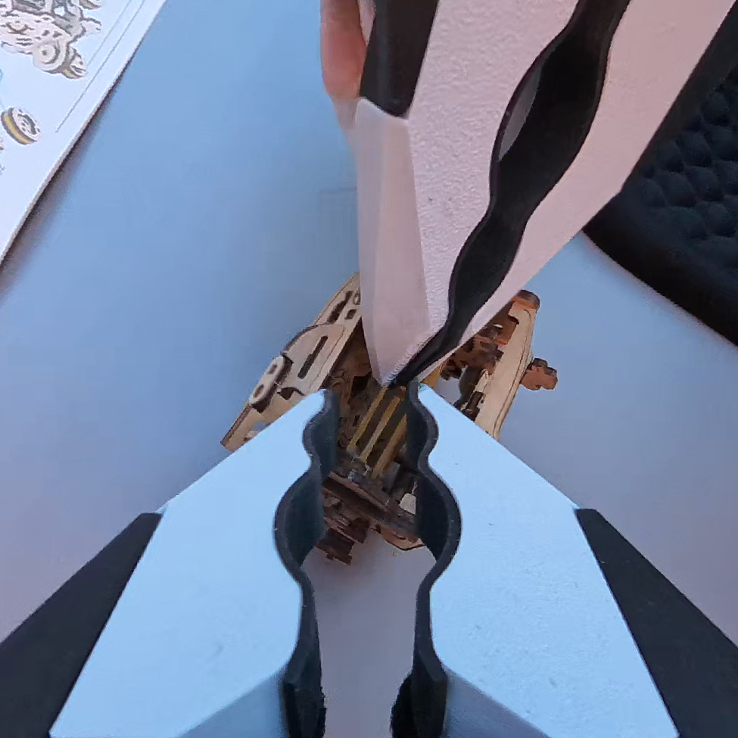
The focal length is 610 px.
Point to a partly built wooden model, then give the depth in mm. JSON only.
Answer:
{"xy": [303, 375], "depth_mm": 156}

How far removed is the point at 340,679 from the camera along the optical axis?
0.20 meters

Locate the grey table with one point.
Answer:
[122, 509]

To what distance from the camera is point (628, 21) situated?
0.11m

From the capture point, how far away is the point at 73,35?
0.23 m

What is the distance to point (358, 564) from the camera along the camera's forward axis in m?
0.21

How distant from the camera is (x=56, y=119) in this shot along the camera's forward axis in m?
0.22

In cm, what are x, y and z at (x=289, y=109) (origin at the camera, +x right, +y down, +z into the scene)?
(-3.0, -9.4, 24.8)

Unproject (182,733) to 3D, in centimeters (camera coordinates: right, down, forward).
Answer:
(-2.0, 3.9, 6.0)

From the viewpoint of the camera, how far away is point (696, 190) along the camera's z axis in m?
0.27

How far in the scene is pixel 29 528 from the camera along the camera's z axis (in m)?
0.19

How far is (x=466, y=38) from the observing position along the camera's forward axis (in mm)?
101
